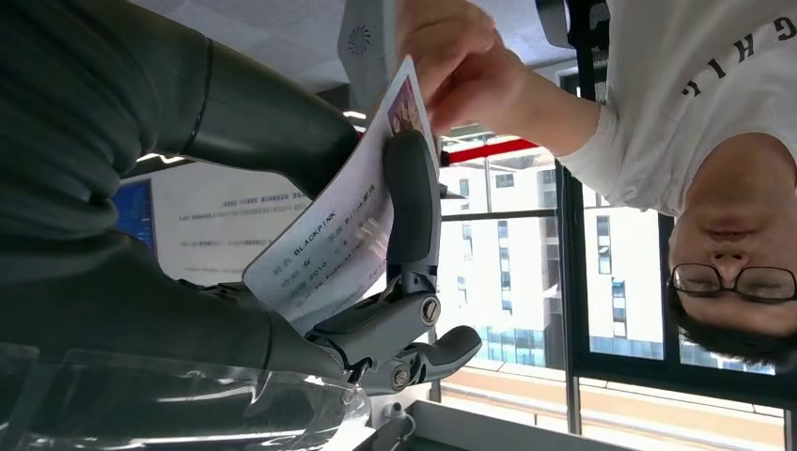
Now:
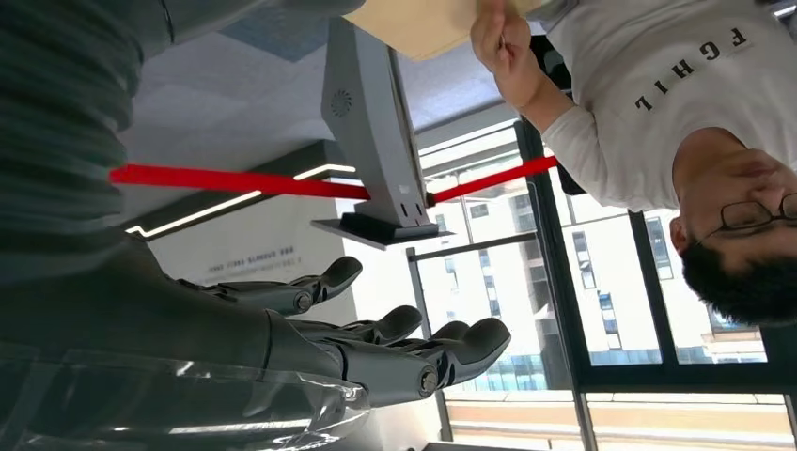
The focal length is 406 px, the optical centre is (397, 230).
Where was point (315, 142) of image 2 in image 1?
[338, 86]
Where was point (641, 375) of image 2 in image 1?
[639, 368]
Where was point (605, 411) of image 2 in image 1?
[596, 396]
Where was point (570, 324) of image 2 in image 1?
[574, 308]
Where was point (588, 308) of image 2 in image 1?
[599, 294]
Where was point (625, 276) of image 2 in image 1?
[642, 267]
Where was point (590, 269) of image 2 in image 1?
[609, 254]
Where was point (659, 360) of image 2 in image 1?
[661, 356]
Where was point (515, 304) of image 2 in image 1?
[526, 280]
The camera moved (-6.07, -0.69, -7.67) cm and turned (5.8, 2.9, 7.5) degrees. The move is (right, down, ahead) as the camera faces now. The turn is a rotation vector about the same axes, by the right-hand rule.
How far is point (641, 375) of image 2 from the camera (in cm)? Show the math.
Same point in image 1: (639, 368)
Lens distortion: small
Corrected for the turn = (639, 368) rotated by (-5.8, -2.9, -7.5) degrees = (639, 378)
Disparity in y = 378 − 375 = 3 px, too small to triangulate
Depth ≈ 314.6 cm
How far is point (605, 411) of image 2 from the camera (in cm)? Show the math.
Same point in image 1: (596, 396)
Lens distortion: small
Corrected for the turn = (596, 396) rotated by (-5.8, -2.9, -7.5) degrees = (602, 414)
Disparity in x = 602 − 605 = -3 px, too small to triangulate
Depth ≈ 371.8 cm
